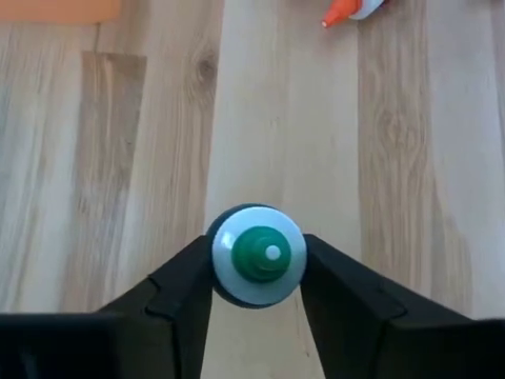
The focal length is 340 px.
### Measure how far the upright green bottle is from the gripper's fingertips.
Approximately 2.3 cm.

